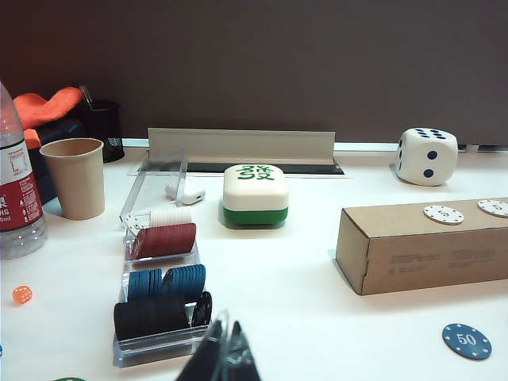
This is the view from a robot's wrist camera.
Do I correct left or right to get aligned with the white chip at (440, 213)? Tell me briefly.
The lateral correction needed for the white chip at (440, 213) is to the right.
distance from camera to the white chip at (440, 213) in inches? Roughly is fine. Tell me briefly.
Relative to the camera, the white chip at (440, 213) sits at a depth of 15 inches.
